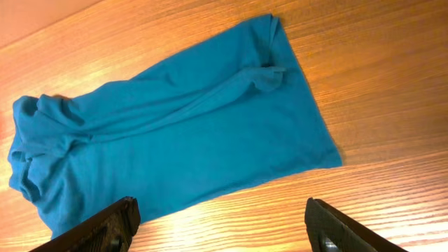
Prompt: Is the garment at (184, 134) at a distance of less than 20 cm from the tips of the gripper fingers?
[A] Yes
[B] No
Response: B

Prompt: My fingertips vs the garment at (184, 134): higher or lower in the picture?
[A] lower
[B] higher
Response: A

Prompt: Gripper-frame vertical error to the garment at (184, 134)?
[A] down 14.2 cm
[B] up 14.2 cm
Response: A

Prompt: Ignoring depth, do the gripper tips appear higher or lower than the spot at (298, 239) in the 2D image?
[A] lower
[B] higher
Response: B

